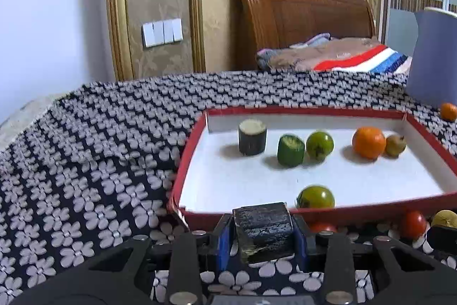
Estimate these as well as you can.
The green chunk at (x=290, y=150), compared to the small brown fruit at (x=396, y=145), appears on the left side in the image.
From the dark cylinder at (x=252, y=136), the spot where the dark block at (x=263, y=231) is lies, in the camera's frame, 1.2 cm right, 6.1 cm down and 18.4 cm back.
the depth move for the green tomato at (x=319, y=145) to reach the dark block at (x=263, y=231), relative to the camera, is closer
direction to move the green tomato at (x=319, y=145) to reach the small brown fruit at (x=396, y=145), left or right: right
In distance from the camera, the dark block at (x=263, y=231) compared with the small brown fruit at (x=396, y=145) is closer.
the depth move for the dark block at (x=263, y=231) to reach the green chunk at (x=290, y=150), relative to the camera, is farther
